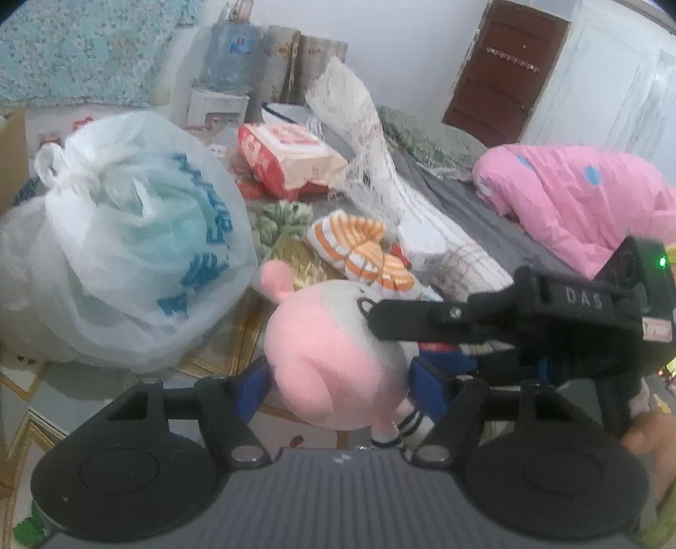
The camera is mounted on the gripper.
Q: What's the as-the-crow-flies distance from pixel (416,66) to pixel (465,243)? Answer in cm. Digits only.
A: 237.4
Q: Estimate the extra distance from the camera to pixel (416,66) compared with pixel (465,243). Answer in cm. Digits only.
A: 163.2
Q: Which one is more distant from the lens: pixel (171,290) or pixel (245,365)?
A: pixel (245,365)
Q: Estimate how far from the lens pixel (194,99) is. Answer in cm. Digits only.
A: 130.4
Q: Estimate depth: pixel (171,300). Answer in cm. Digits only.
A: 16.0
Q: What's the z-distance of pixel (130,140) from the camera? Answer in cm. Digits only.
A: 16.9
